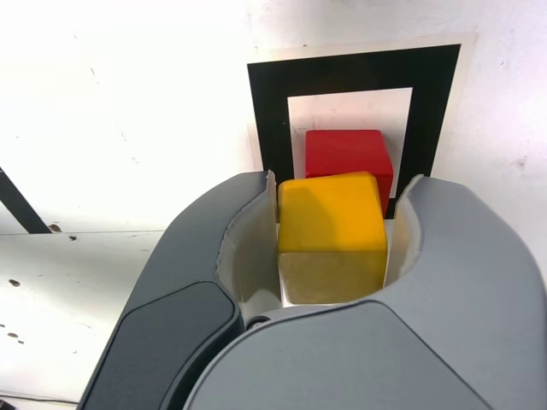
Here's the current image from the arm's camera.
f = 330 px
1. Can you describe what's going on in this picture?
A grey gripper is reaching over a white, marked surface, with a yellow block between its fingers. Just beyond it, a red block sits within a black square outline.
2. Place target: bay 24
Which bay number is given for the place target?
Bay 24
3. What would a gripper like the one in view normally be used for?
It is used for grasping, holding and moving objects.
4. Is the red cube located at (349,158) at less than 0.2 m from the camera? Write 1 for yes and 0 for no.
1
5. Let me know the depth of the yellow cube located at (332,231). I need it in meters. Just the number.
0.118
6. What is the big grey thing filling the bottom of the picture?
It is a robot gripper with two fingers.
